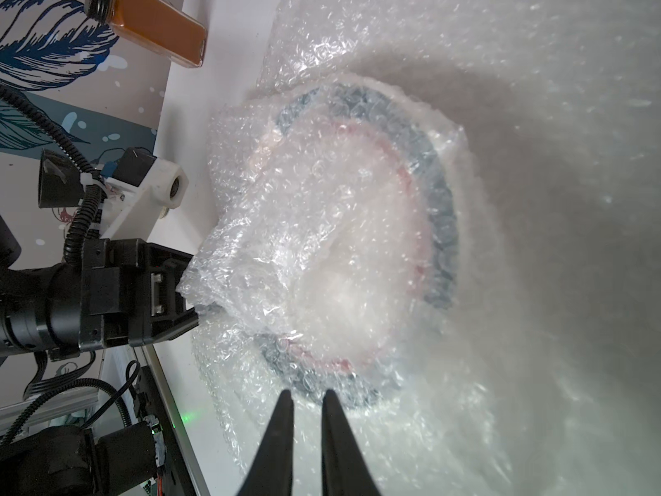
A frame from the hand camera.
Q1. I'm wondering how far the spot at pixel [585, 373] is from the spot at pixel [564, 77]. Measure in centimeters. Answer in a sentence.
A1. The segment joining the spot at pixel [564, 77] and the spot at pixel [585, 373] has a length of 10.6 centimeters.

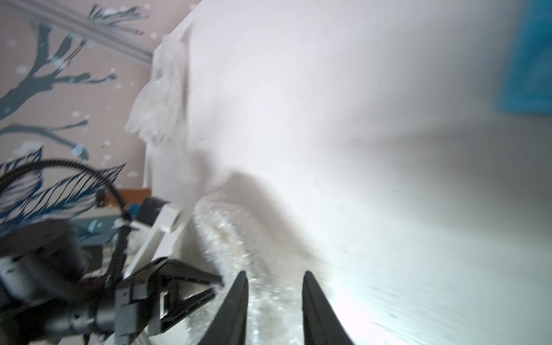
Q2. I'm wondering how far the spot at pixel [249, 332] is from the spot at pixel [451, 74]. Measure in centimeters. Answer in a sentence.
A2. The segment joining the spot at pixel [451, 74] and the spot at pixel [249, 332] has a length of 26.1 centimeters.

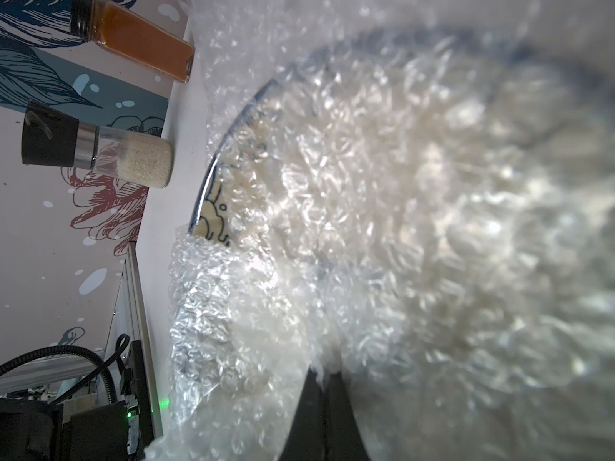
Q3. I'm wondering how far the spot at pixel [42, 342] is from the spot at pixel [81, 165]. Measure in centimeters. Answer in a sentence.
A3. The segment joining the spot at pixel [81, 165] and the spot at pixel [42, 342] has a length of 45.3 centimeters.

